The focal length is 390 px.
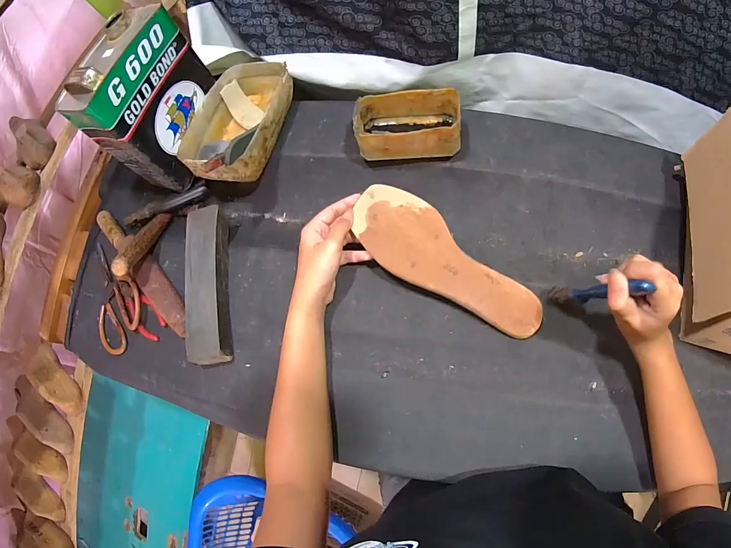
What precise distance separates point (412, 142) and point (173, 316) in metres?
0.37

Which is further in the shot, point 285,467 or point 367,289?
point 367,289

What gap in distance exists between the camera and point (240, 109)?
0.54 metres

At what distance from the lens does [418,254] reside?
1.320 feet

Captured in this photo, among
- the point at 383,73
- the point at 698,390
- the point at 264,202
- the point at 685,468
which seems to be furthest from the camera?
the point at 383,73

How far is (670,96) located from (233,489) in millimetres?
1138

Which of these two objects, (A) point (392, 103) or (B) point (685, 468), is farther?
(A) point (392, 103)

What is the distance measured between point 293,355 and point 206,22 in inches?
23.50

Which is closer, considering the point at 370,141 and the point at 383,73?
the point at 370,141

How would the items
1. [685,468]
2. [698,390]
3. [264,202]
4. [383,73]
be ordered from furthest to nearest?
1. [383,73]
2. [264,202]
3. [698,390]
4. [685,468]

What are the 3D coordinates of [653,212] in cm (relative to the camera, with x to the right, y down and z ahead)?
(38.3, -8.9, 41.4)

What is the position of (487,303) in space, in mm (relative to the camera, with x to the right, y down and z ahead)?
(125, 30, 385)

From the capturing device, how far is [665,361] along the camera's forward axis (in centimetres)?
27.0

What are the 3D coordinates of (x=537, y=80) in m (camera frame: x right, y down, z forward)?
(0.306, -0.369, 0.610)

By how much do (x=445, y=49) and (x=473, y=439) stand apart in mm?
573

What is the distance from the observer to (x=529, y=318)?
1.253 ft

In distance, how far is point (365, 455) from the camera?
1.257ft

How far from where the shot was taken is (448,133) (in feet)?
1.37

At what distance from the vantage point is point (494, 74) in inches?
24.54

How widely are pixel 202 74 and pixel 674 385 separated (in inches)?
27.17

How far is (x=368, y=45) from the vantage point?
604 millimetres

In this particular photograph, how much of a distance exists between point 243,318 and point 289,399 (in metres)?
0.14

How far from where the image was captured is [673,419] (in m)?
0.26
